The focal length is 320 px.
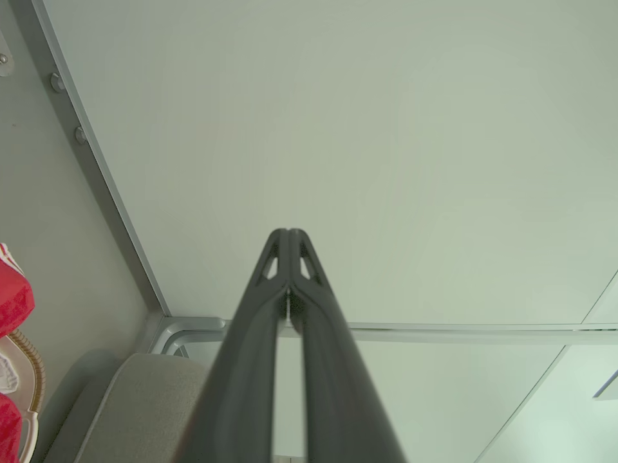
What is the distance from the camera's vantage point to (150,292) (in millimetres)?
932

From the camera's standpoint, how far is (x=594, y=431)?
4.032ft

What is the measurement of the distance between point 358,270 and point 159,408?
19.88 inches

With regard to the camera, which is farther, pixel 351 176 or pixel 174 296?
pixel 174 296

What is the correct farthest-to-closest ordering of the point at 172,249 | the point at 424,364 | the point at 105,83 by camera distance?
the point at 424,364 → the point at 172,249 → the point at 105,83

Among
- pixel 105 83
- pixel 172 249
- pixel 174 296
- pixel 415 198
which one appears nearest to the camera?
pixel 105 83

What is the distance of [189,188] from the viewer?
64.1 centimetres

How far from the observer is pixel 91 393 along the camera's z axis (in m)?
0.578

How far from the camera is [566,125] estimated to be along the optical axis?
0.546m

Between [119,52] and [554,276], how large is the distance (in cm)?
101.0

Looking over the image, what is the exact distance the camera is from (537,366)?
38.88 inches

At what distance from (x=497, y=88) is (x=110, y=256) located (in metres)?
0.877

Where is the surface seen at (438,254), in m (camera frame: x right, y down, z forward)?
(0.293, 0.052, 0.741)

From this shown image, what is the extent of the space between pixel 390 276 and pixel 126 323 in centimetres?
70.0

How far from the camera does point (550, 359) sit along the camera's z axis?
38.03 inches

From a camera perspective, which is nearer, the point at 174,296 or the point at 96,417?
the point at 96,417

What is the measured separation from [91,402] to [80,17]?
68.6cm

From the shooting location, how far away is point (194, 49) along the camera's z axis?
0.485 m

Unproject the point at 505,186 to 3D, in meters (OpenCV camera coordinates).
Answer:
(0.371, -0.087, 0.621)

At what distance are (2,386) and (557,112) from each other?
91.2 centimetres

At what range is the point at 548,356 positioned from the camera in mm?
959

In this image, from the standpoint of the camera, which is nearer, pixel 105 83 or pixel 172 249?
pixel 105 83

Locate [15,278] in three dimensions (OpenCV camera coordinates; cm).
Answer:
(-32.4, 5.3, 31.3)
